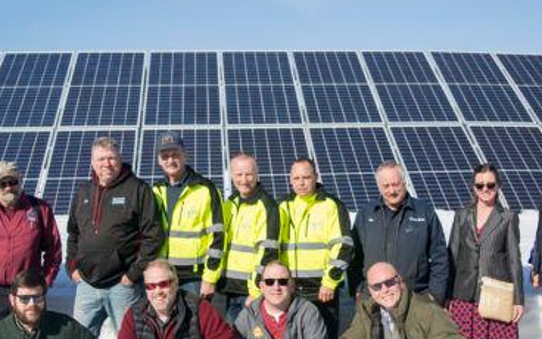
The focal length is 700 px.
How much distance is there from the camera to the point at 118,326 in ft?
18.3

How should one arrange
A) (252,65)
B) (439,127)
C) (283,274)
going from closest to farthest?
(283,274)
(439,127)
(252,65)

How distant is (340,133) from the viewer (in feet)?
42.8

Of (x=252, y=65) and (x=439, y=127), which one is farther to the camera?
(x=252, y=65)

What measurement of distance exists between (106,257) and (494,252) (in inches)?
117

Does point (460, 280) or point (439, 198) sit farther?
point (439, 198)

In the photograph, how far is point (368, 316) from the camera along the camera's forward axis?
507 cm

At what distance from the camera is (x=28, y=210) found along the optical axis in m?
5.42

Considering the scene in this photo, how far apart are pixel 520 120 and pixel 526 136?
66cm

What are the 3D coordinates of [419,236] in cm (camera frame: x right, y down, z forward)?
(113, 51, 526)

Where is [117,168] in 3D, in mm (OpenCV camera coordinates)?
(-1199, -4, 5466)

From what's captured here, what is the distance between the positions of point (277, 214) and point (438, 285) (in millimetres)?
1353

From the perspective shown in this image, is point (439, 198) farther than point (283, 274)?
Yes

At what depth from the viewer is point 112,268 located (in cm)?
538

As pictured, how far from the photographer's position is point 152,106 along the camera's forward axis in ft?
45.3

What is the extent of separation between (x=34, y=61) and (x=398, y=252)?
12.8m

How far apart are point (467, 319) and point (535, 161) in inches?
315

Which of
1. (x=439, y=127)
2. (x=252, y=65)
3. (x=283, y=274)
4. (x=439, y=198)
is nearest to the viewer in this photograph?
(x=283, y=274)

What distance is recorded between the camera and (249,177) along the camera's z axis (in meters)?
5.45

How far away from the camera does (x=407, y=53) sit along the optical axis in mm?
16863

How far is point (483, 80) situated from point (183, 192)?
1156cm

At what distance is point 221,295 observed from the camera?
18.5 ft

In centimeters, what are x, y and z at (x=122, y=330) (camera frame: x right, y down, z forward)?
(-107, 117, 503)
